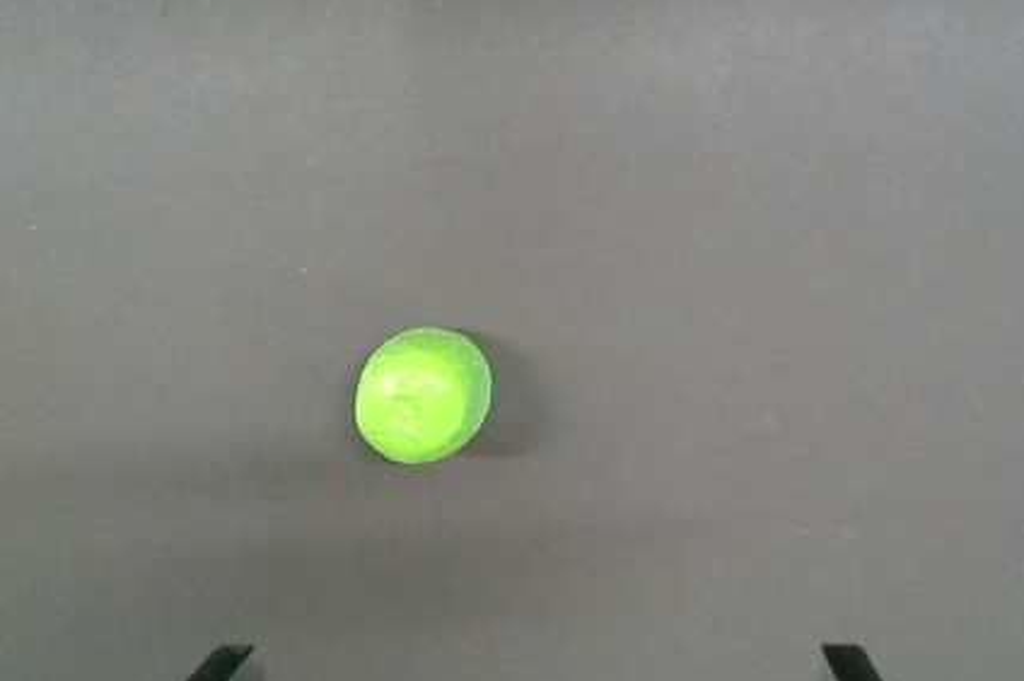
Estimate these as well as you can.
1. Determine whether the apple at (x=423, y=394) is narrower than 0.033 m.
Nope
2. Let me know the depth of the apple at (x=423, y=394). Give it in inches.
About 19.6 in
